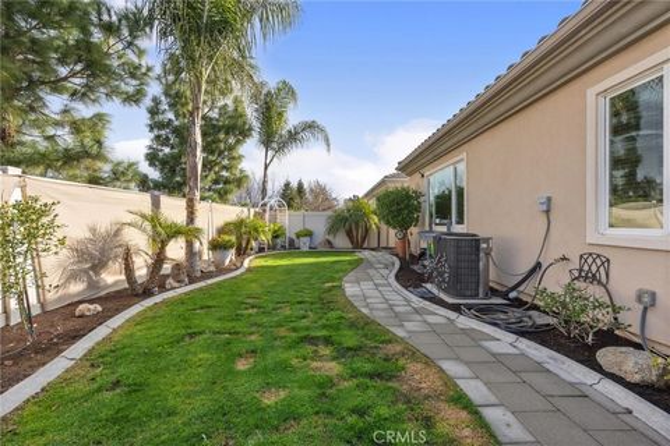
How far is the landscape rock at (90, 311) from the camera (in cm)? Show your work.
Edge pixels: (74, 311), (102, 307)
Actual size: about 36.1 cm
Size in pixels = sqrt((102 - 74)^2 + (311 - 307)^2) = 28 px
Focal length: about 370 px
Distance from the camera = focal length * actual size / size in pixels = 370 * 36.1 / 28 = 477.0 cm
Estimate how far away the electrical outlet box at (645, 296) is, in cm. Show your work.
Edge pixels: (635, 297), (656, 297)
Actual size: about 18.2 cm
Size in pixels = 656 - 635 = 21 px
Distance from the camera = focal length * actual size / size in pixels = 370 * 18.2 / 21 = 320.7 cm
